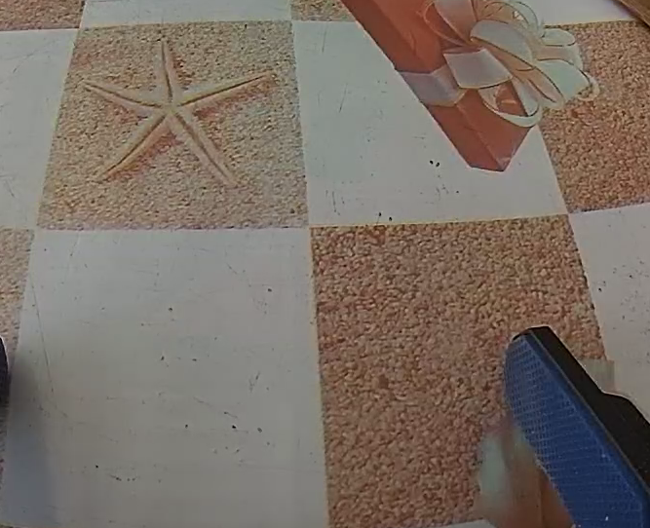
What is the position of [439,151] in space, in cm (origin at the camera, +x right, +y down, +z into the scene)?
(2.8, -2.7, 14.3)

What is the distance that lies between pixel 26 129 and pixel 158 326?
64 millimetres

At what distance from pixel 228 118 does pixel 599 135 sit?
9.9cm

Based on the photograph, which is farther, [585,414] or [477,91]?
[477,91]

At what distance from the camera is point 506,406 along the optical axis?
0.117 metres

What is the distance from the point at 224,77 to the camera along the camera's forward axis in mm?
148

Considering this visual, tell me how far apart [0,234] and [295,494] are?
85 mm

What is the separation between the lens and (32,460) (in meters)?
0.102

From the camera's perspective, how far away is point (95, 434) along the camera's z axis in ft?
0.349

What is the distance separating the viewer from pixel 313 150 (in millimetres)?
141

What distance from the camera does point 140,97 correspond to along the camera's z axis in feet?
0.467

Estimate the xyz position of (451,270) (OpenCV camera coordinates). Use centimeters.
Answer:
(2.8, 0.2, 12.9)

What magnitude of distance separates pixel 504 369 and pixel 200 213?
2.88 inches

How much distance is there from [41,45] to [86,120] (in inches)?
1.33

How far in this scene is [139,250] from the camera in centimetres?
12.5

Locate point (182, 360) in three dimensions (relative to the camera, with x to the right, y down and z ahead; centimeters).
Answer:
(-2.7, 2.0, 11.5)

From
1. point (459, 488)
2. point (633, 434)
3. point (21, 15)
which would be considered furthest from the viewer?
point (21, 15)

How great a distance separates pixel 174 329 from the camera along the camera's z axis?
0.118 meters

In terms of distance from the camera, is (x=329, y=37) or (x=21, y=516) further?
(x=329, y=37)

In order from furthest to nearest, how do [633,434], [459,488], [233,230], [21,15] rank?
[21,15]
[233,230]
[459,488]
[633,434]

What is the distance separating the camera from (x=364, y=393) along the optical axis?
116mm

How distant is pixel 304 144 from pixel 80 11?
0.082 m
